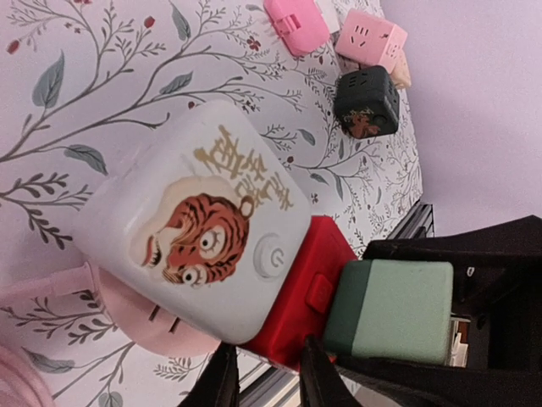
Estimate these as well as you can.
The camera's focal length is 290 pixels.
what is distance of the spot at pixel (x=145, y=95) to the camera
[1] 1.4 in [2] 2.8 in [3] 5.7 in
[3] 5.7 in

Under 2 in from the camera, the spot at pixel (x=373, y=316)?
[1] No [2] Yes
[1] No

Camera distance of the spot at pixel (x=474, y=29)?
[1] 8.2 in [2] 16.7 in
[2] 16.7 in

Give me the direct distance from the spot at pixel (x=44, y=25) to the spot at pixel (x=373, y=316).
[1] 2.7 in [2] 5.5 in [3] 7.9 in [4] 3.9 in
[3] 7.9 in

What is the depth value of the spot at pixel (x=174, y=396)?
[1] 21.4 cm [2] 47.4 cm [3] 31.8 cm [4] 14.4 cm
[4] 14.4 cm

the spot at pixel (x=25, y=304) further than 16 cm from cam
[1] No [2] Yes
[1] No

